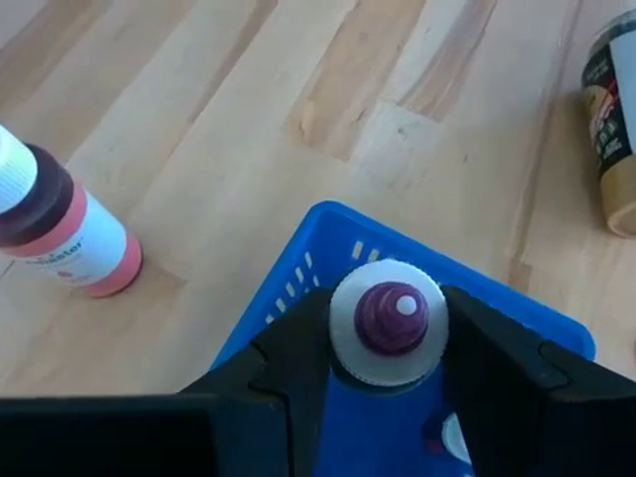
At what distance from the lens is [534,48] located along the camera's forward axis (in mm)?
273

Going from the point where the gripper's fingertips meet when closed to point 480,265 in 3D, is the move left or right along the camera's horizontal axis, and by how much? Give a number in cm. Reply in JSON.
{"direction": "right", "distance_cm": 6.4}

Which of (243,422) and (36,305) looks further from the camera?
(36,305)

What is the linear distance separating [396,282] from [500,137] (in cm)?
18.9

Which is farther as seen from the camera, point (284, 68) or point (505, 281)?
point (284, 68)

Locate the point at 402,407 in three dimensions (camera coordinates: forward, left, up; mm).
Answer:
(187, -37, -74)

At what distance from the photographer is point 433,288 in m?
0.096

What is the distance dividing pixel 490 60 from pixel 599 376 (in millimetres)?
258

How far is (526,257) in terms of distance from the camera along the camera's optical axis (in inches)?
8.54

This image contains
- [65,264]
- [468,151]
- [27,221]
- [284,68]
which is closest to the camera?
[27,221]

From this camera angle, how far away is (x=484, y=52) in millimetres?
271

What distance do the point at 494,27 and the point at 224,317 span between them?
0.828ft

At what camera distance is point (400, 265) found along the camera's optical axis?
0.100 meters

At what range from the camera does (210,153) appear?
0.783 feet

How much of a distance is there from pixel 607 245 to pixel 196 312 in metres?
0.214

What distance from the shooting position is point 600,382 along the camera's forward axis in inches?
2.29

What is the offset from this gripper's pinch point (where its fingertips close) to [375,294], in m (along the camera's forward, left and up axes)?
(-0.015, 0.007, 0.006)

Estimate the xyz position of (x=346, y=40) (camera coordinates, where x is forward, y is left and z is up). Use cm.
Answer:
(27.2, -1.8, 12.5)

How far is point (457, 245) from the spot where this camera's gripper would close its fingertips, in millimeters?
124

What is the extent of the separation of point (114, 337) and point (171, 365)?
0.029m

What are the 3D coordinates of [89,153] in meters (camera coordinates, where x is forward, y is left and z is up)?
(0.237, 0.120, 0.045)

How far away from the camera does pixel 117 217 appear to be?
0.733ft

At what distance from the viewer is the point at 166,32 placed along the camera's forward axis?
10.68 inches

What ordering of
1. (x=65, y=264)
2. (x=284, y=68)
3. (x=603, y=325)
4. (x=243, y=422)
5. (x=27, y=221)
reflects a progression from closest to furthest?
1. (x=243, y=422)
2. (x=27, y=221)
3. (x=65, y=264)
4. (x=603, y=325)
5. (x=284, y=68)

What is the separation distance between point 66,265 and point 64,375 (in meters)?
0.057

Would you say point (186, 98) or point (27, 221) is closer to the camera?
point (27, 221)

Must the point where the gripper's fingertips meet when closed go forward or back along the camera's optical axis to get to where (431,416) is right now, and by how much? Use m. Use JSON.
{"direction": "forward", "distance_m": 0.077}
